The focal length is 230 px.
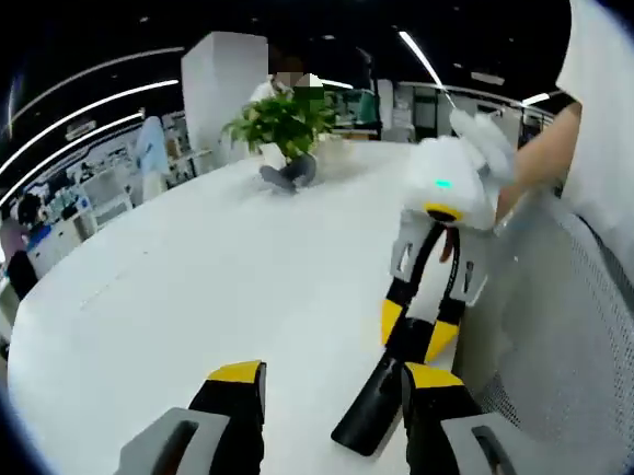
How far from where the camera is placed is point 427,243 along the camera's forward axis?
0.197m

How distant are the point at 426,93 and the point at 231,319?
5366 millimetres

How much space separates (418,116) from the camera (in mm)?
4196

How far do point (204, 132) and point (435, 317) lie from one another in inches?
129.82

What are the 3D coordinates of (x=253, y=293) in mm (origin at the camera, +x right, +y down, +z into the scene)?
(-88, 76, 302)

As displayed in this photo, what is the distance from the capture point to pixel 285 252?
38.5 centimetres

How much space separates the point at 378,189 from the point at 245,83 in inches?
112.24

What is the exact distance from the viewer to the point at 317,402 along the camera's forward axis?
0.169m

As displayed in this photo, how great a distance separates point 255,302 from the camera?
287mm

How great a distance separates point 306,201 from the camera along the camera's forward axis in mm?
577

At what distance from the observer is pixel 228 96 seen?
2360 millimetres

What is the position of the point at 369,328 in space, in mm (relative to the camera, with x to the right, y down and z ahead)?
(57, 101, 237)

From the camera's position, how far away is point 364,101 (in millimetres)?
1633

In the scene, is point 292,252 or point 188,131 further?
point 188,131

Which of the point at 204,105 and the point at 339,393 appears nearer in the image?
the point at 339,393

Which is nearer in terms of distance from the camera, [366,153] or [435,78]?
[366,153]

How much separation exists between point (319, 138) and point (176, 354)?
648mm
